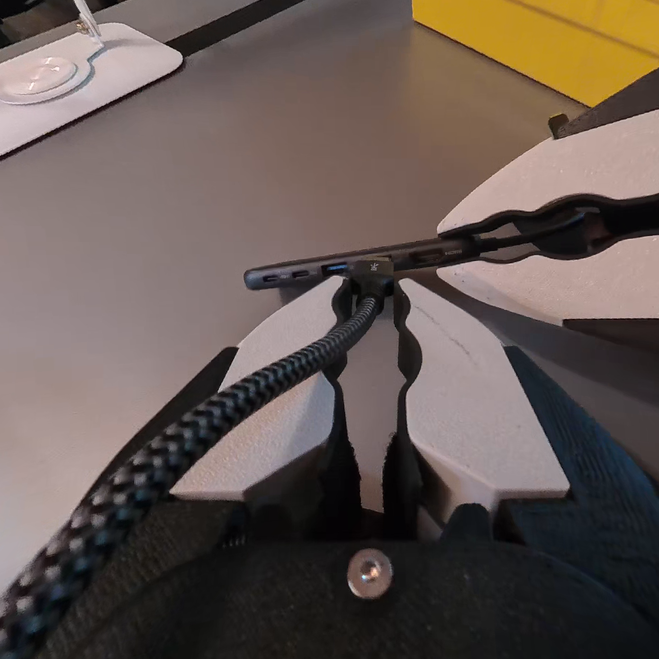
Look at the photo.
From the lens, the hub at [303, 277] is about 18.8 cm away.
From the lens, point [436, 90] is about 31.0 cm away.
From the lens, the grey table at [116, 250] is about 26.8 cm away.
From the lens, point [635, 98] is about 10.6 cm away.
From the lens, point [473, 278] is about 14.5 cm away.
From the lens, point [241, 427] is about 7.8 cm away.
